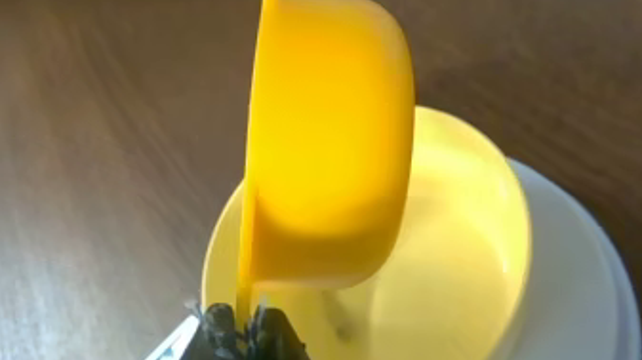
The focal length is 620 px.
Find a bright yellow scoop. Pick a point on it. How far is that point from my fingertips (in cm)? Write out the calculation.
Where the fingertips would meet: pixel (252, 338), depth ≈ 9.5 cm
Bright yellow scoop: pixel (332, 92), depth ≈ 10.0 cm
Ahead = object depth - fingertip depth = 10.0 - 9.5 = 0.5 cm
Right of the fingertips ≈ 1.3 cm
Down from the fingertips ≈ -3.8 cm
Distance = √(ahead² + right² + down²) = √(0.5² + 1.3² + (-3.8)²) = 4.0 cm
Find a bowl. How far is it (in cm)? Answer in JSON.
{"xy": [408, 334], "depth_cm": 22.7}
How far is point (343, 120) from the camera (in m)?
0.099
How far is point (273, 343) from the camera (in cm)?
7.8
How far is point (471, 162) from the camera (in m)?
0.222
